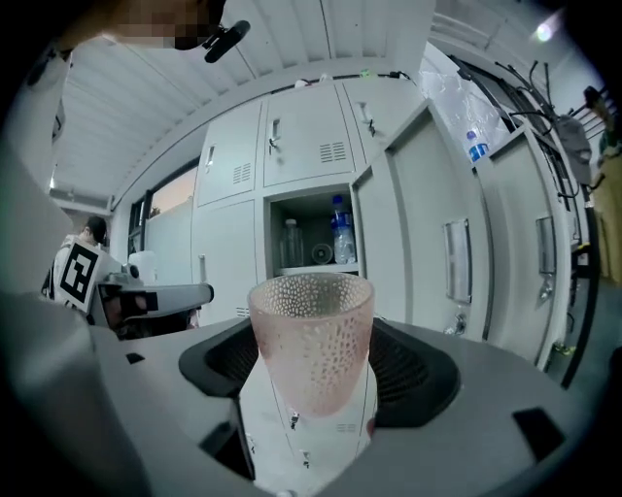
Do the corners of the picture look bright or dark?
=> Dark, nearly black.
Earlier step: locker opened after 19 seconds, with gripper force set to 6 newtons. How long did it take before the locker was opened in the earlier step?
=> 19 seconds.
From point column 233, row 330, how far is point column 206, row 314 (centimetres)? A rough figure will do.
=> 52
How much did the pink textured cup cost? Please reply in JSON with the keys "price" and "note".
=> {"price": null, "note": "The photo can't tell what the cup cost."}
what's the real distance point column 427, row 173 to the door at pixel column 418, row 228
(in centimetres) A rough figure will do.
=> 8
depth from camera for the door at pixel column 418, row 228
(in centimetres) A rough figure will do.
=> 18
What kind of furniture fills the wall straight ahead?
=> Light grey lockers.
